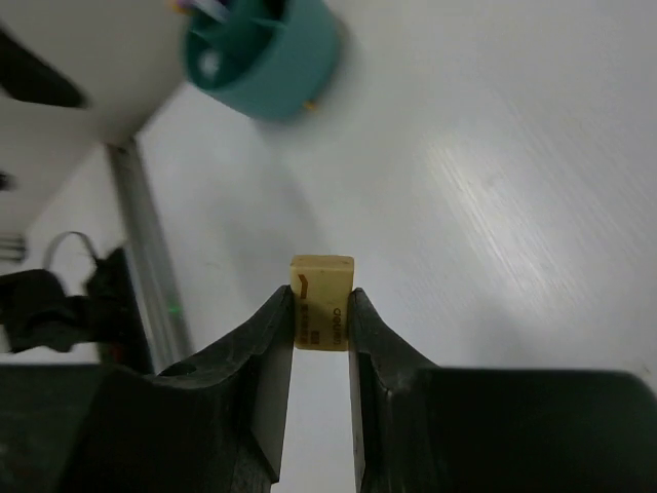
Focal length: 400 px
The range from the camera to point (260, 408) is 84mm.
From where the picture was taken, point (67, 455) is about 31mm away.
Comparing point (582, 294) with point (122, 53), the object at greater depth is point (122, 53).
